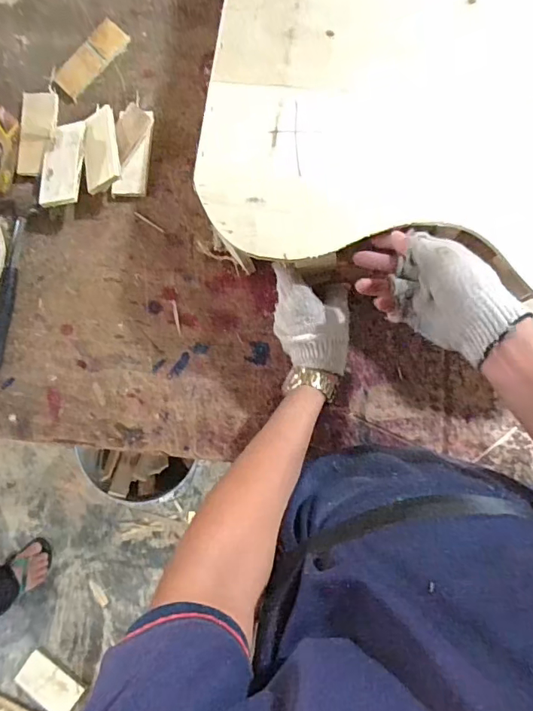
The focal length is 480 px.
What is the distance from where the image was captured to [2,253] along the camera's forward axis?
0.623 meters

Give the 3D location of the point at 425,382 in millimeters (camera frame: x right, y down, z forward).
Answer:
(191, 32, 579)

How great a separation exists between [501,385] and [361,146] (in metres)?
0.272

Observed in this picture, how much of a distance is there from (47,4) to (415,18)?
488 mm

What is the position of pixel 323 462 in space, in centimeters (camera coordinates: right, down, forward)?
(6.0, 11.3, 51.3)

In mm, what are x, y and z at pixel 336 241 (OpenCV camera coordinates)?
(70, -114, 483)

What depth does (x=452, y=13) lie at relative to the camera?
1.603 feet

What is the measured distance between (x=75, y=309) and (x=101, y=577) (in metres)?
0.995

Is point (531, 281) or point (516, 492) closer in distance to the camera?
point (516, 492)

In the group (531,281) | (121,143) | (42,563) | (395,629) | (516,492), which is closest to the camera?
(395,629)

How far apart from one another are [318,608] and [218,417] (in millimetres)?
314

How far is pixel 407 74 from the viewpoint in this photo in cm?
49.2

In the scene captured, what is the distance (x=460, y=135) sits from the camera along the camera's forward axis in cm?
48.6

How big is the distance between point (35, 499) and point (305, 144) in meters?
1.254

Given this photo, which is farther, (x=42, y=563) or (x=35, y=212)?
(x=42, y=563)

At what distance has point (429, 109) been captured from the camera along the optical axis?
488mm

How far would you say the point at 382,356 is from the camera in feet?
1.921

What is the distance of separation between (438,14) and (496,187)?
0.187m

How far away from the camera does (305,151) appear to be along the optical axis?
0.492 metres

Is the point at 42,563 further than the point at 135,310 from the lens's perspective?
Yes

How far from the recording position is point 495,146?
48.2cm

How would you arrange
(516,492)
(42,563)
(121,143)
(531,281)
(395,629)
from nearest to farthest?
(395,629) < (516,492) < (531,281) < (121,143) < (42,563)

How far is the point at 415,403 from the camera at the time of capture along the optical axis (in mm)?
580
